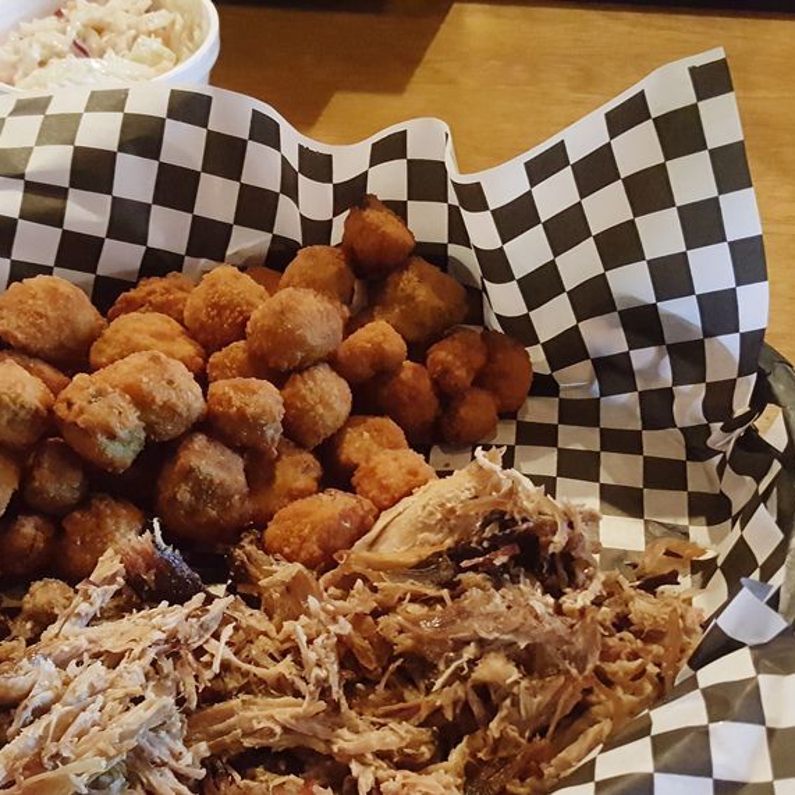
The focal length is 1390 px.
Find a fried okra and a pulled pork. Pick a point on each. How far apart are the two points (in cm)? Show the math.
Fried okra: at (319, 526), depth ≈ 33.9 cm
Pulled pork: at (270, 721), depth ≈ 29.5 cm
Difference across the image ≈ 4.1 cm
Depth difference = 33.9 − 29.5 = 4.4 cm
Distance = √(difference across the image² + depth difference²) = √(4.1² + 4.4²) = 6.0 cm
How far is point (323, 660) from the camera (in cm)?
30.4
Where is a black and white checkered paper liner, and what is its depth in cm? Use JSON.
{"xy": [591, 426], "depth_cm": 38.7}
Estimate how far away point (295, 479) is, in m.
0.36
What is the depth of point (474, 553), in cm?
32.2
